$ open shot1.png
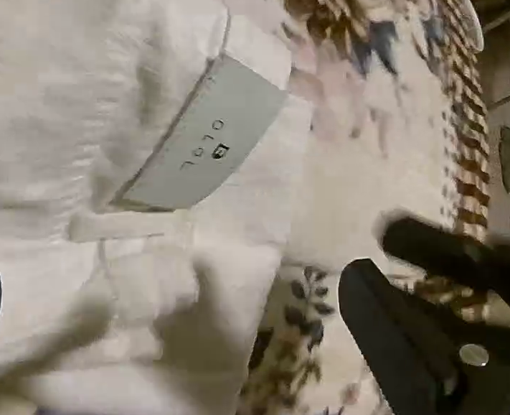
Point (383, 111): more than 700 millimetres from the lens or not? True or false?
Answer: false
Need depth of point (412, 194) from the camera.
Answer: 368 millimetres
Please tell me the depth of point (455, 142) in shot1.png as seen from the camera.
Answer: 430 millimetres
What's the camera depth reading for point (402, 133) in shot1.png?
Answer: 364 millimetres
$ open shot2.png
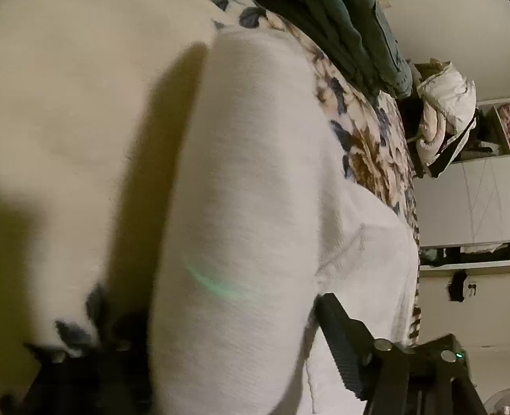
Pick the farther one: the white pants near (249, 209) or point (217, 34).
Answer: point (217, 34)
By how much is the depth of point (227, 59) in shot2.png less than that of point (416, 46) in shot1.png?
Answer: 313 millimetres
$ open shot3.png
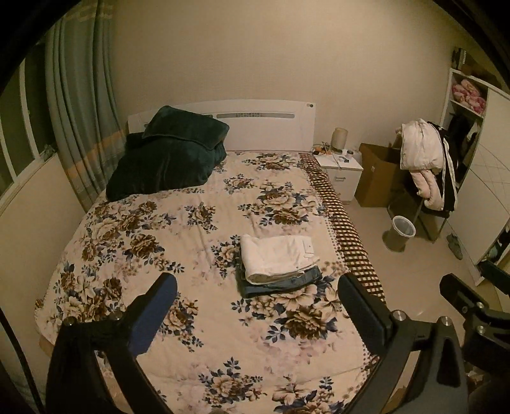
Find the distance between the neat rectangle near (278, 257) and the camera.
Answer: 695 millimetres
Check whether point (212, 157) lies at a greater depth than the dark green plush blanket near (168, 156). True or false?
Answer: true
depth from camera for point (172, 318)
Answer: 569 millimetres
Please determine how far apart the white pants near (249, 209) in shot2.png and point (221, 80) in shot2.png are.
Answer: 51 millimetres
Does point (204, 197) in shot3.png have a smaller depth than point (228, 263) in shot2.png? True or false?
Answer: false
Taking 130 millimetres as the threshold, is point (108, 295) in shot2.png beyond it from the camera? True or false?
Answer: false
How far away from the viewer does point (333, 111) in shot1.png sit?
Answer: 310 millimetres
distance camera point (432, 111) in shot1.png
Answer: 400 millimetres
